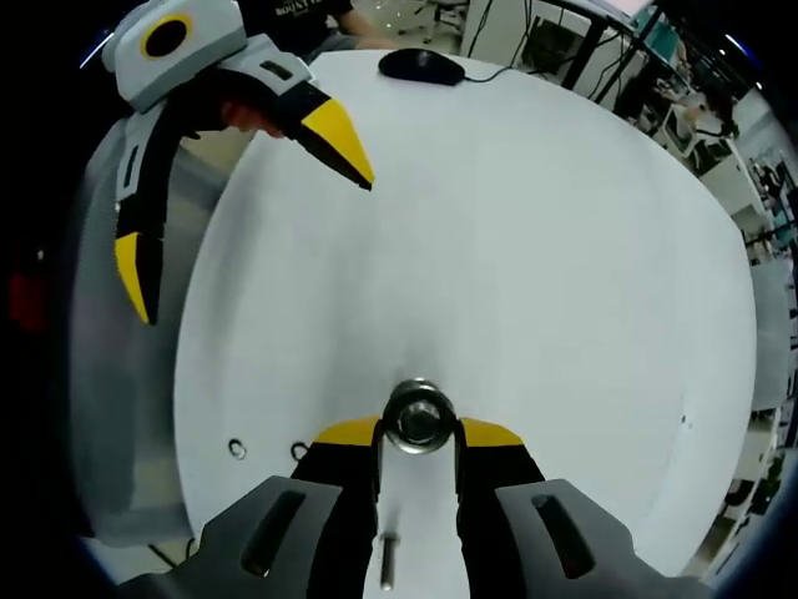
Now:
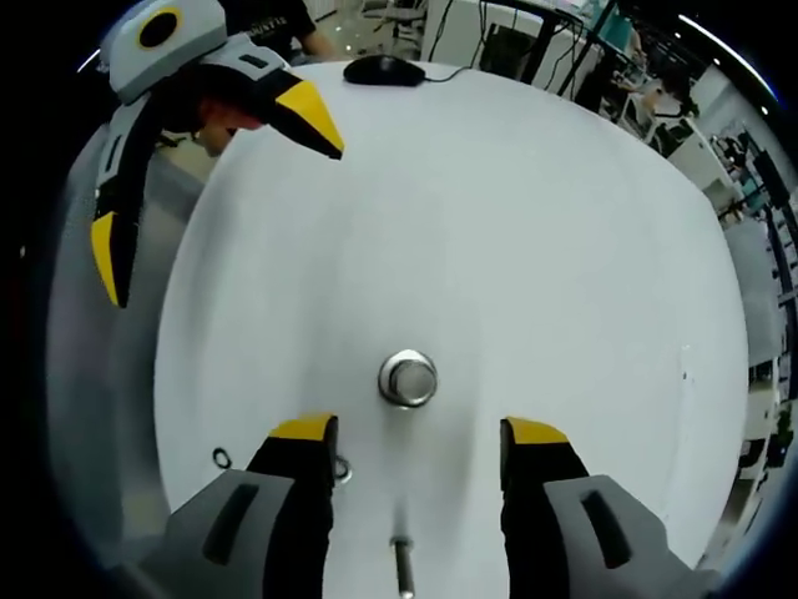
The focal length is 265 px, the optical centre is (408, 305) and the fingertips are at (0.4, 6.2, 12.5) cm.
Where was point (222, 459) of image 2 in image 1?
[237, 449]
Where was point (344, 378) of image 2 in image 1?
[363, 382]
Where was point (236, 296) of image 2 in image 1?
[259, 299]
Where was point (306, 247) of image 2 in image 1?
[330, 257]
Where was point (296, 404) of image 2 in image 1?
[316, 405]
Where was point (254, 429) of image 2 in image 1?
[276, 427]
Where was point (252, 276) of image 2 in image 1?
[275, 281]
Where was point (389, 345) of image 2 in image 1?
[405, 351]
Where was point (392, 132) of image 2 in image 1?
[425, 137]
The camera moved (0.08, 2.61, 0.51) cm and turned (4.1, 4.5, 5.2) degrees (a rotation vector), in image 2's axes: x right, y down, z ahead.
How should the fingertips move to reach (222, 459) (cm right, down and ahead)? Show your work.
Match in image 1: (237, 449)
Lens distortion: large, but it mostly cancels out here
Without the rotation = (237, 449) rotated by (-4.1, -4.5, -5.2) degrees = (213, 502)
Disparity in y = 502 - 459 = 43 px
Pixels from centre = 502 - 305 = 197 px
Depth = (focal length · move down - pixels from centre · move ahead) / disparity = (265 · 2.61 - 197 · 0.51) / 43 = (691.65 - 100.47) / 43 = 591.18 / 43 = 13.7 cm
Right of the camera ≈ -14.0 cm
Down from the camera ≈ 11.6 cm
From the fingertips = (right, down, depth) - fingertips = (-14.0, 11.6, 13.7) - (0.4, 6.2, 12.5) = (-14.4, 5.4, 1.2) cm
Would closing now pinch that exact spot? no
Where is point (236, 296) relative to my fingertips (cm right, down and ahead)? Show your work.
Match in image 1: (259, 299)
Lens distortion: too large to triangulate
Estimated depth ≈ 17.3 cm
Right of the camera ≈ -13.2 cm
Down from the camera ≈ -0.7 cm
From the fingertips = (right, down, depth) - fingertips = (-13.2, -0.7, 17.3) - (0.4, 6.2, 12.5) = (-13.6, -6.9, 4.8) cm
Would closing now pinch that exact spot? no
